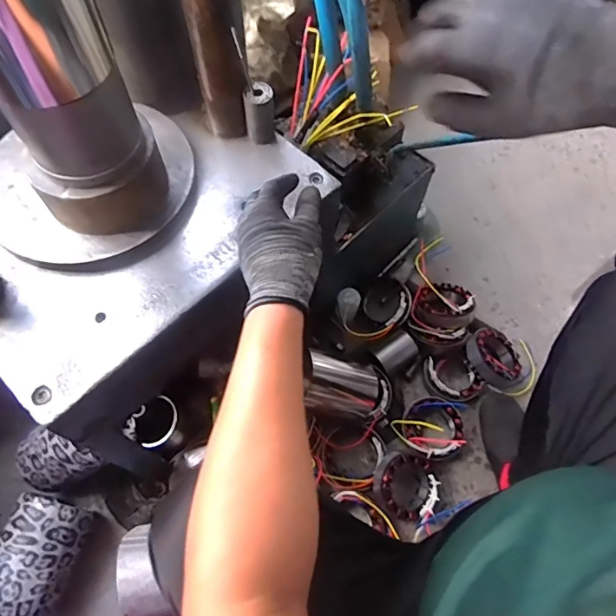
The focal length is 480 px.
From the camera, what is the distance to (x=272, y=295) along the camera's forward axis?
0.449 metres

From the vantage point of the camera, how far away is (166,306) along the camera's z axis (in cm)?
56.6

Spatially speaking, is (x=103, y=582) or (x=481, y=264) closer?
(x=103, y=582)

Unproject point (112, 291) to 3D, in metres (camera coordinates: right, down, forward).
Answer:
(-0.232, -0.019, 0.575)

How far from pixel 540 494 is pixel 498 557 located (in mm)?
82

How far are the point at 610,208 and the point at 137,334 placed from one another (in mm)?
1147

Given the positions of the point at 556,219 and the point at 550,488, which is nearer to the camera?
the point at 550,488

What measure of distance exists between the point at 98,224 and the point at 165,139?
17.1cm

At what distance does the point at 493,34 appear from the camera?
311 millimetres

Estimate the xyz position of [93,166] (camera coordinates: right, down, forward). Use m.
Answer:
(-0.229, -0.151, 0.517)

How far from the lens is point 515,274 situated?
1.093 meters

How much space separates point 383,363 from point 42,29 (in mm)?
754

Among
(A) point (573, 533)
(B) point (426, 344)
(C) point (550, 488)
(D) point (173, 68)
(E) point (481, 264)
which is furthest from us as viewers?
(E) point (481, 264)

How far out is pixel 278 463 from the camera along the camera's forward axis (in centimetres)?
38.7

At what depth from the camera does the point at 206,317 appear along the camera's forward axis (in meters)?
0.953

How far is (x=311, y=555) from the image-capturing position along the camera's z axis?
1.233 ft

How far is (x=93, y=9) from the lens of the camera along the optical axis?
1.383ft

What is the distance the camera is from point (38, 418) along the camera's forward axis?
505mm

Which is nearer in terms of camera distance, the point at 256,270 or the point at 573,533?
the point at 573,533

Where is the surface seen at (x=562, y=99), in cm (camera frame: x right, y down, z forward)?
(16.3, -13.3, 30.9)

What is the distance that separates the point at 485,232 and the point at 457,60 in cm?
86.4

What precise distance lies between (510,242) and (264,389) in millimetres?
905

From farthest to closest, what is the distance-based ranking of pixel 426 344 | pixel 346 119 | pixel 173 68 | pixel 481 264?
pixel 481 264, pixel 426 344, pixel 346 119, pixel 173 68
